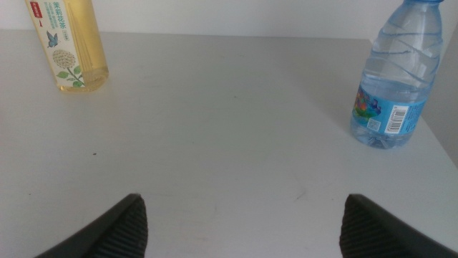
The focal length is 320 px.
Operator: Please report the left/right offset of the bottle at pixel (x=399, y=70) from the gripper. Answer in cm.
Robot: right: 14.7 centimeters
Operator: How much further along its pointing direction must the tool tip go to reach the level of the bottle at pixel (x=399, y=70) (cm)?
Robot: 19.6 centimeters
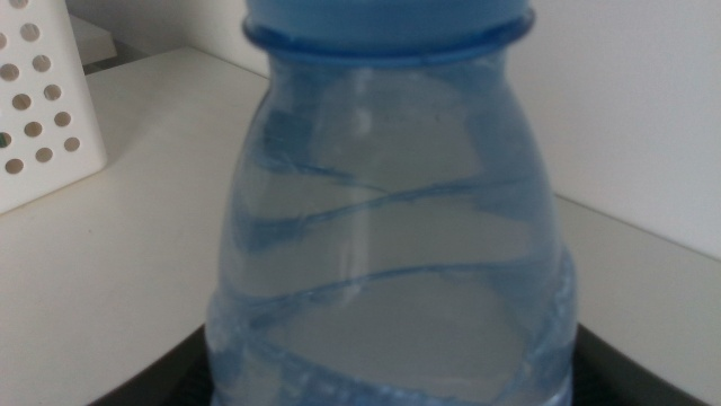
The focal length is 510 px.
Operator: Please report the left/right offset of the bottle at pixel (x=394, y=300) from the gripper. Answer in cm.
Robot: right: 0.8 centimeters
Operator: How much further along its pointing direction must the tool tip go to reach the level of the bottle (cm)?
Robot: 10.1 centimeters
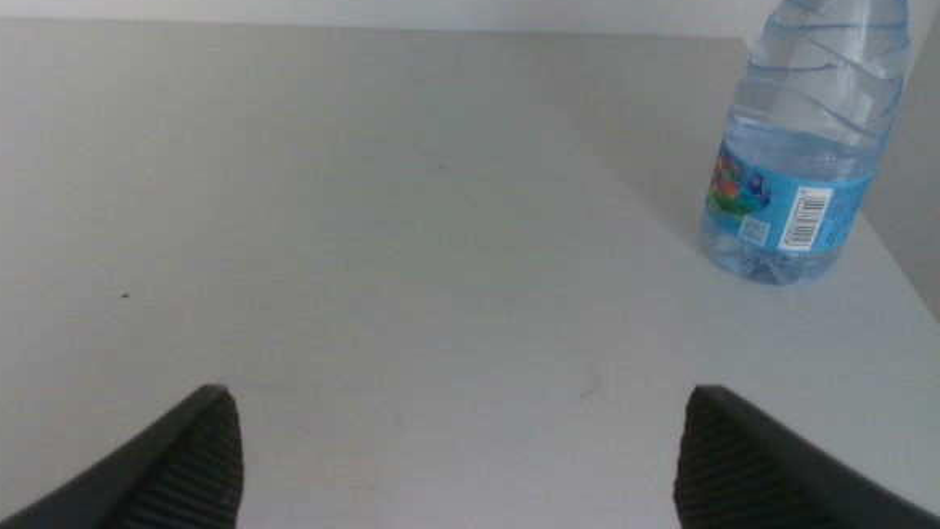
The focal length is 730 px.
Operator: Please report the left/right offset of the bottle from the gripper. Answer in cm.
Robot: right: 14.7 centimeters
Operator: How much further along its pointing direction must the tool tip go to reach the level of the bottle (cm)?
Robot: 19.4 centimeters
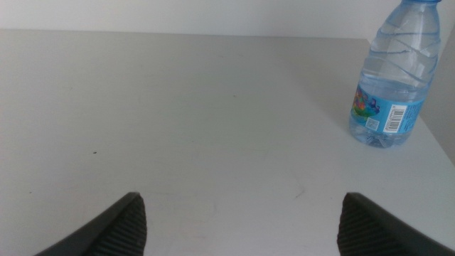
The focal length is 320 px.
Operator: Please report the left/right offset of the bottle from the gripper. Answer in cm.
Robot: right: 14.9 centimeters
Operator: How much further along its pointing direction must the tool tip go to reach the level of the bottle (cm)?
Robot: 19.5 centimeters
